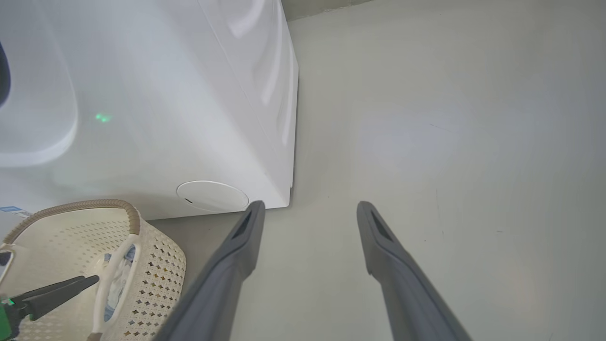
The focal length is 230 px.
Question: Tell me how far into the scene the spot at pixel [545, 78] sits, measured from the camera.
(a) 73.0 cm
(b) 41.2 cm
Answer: (b) 41.2 cm

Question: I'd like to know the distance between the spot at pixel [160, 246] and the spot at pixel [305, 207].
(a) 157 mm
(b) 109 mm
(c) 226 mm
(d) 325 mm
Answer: (c) 226 mm

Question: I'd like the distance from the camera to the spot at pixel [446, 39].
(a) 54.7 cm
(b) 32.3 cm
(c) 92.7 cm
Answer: (a) 54.7 cm

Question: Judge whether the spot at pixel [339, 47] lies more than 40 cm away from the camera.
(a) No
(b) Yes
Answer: (b) Yes

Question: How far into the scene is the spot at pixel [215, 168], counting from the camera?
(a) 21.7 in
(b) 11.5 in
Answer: (b) 11.5 in

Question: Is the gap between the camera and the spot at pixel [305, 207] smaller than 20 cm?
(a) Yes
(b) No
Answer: (b) No

